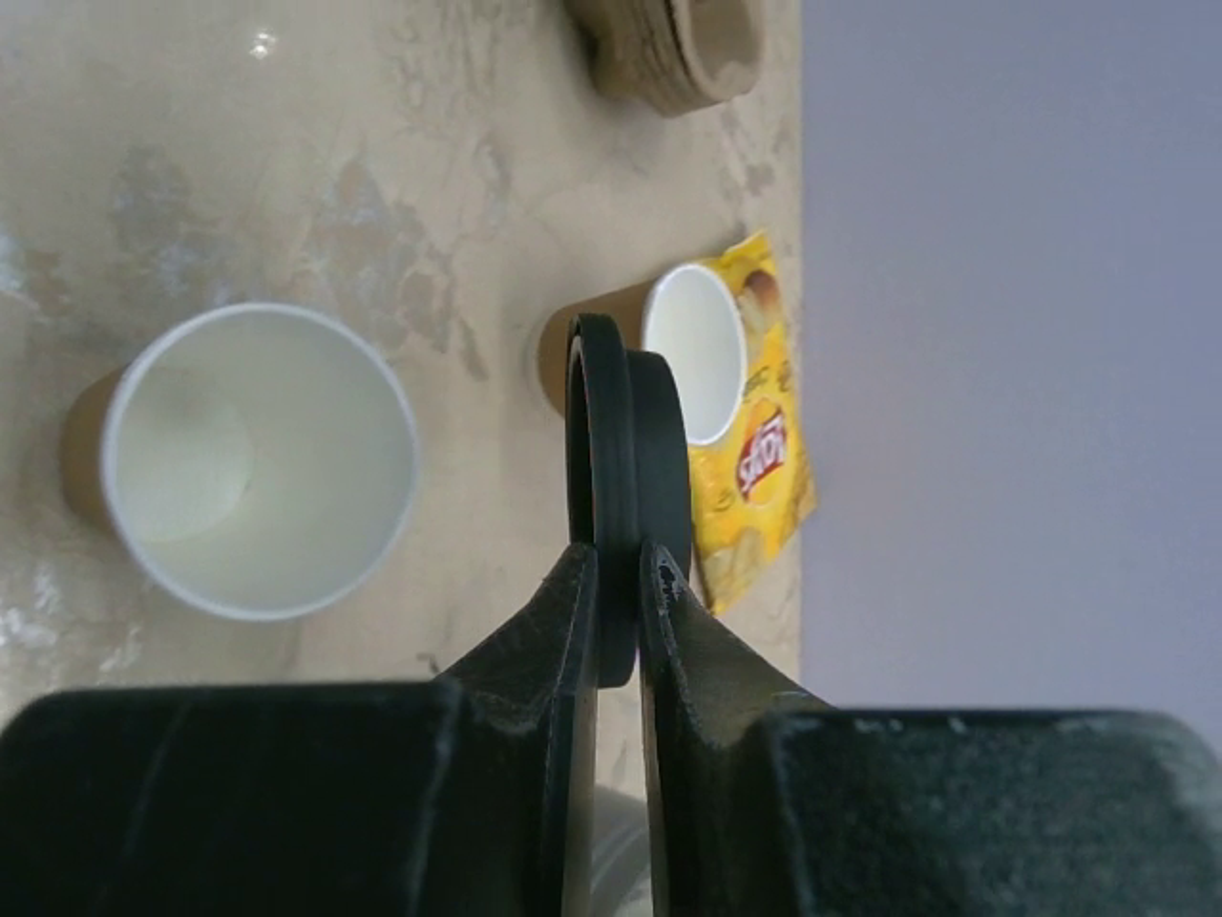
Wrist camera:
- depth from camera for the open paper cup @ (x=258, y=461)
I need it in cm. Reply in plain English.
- The open paper cup @ (x=258, y=461) is at a depth of 28.3 centimetres.
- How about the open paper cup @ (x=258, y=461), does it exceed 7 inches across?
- Nope.
